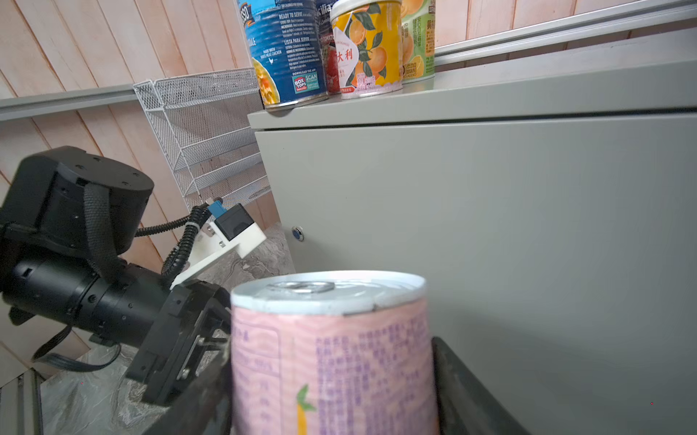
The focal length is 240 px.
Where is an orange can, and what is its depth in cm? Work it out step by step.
Position in the image: (366, 23)
Endpoints: (336, 49), (402, 47)
Span in the image = sqrt((402 - 336)^2 + (49 - 47)^2) = 66 px
Actual span ≈ 6.0 cm
Distance = focal length * actual span / span in the image = 240 * 6.0 / 66 = 21.8 cm
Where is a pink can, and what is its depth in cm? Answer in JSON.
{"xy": [332, 355], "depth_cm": 6.0}
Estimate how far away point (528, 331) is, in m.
0.209
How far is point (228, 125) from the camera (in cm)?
69.4
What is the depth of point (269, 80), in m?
0.266
